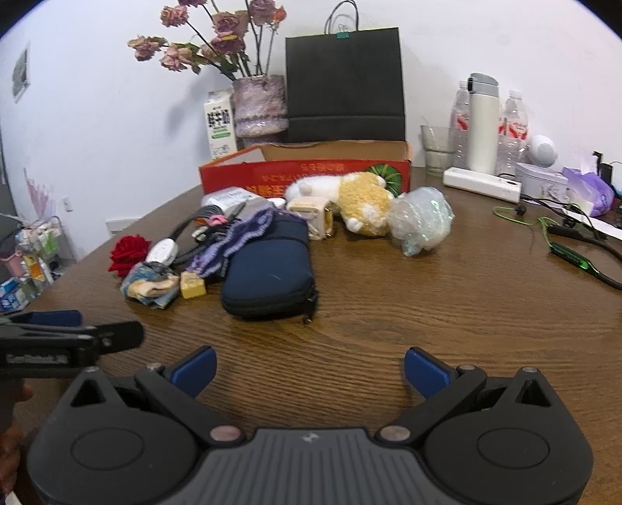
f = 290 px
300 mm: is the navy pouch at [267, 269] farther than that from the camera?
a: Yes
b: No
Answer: b
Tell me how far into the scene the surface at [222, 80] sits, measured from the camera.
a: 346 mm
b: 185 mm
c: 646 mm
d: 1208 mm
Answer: c
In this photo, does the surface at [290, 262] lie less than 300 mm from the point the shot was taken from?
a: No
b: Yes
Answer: b
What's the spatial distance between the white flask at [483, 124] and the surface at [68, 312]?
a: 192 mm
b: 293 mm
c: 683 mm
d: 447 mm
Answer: c
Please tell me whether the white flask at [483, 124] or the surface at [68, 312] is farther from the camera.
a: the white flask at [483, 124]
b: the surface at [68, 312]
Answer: a
